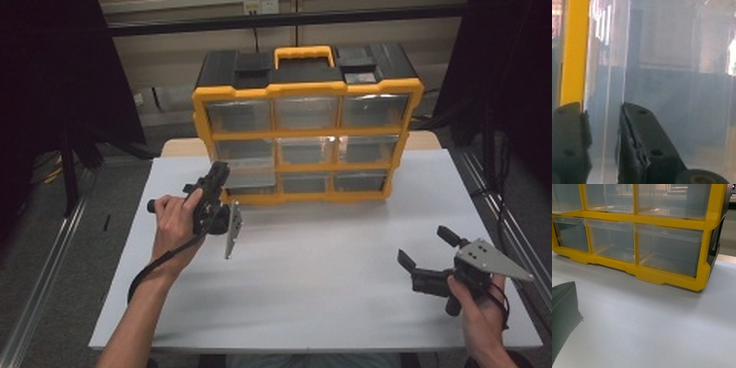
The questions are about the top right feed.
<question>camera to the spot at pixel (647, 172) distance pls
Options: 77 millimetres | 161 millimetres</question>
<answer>77 millimetres</answer>
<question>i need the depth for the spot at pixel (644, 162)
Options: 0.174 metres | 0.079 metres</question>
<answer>0.079 metres</answer>
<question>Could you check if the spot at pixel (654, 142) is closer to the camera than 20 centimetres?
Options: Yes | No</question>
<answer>Yes</answer>
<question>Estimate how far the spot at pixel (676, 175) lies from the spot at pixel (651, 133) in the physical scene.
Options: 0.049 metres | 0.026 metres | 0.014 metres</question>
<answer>0.014 metres</answer>
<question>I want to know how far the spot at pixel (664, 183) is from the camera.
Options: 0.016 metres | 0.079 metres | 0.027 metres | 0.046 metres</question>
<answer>0.079 metres</answer>
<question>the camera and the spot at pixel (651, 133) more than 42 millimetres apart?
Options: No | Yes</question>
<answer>Yes</answer>
